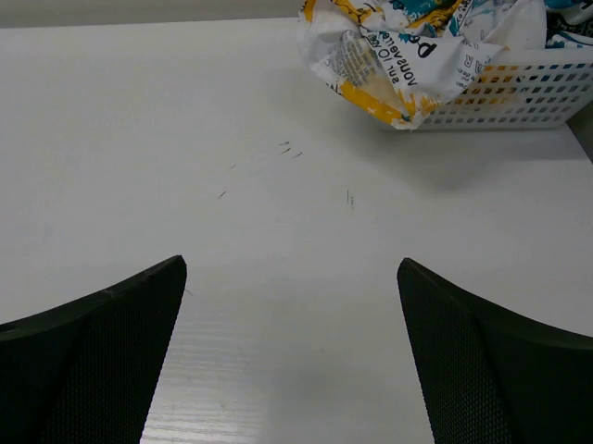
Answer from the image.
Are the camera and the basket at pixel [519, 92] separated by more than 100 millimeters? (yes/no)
Yes
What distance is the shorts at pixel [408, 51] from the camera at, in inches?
Looks like 10.1 inches.
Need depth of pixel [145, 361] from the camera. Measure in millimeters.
It's 113 millimeters away.
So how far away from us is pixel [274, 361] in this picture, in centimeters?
Looks like 25.1 centimeters.
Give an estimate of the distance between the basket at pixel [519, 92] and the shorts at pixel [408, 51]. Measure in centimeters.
The distance is about 13.2 centimeters.
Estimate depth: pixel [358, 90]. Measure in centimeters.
I'd estimate 29.2 centimeters.
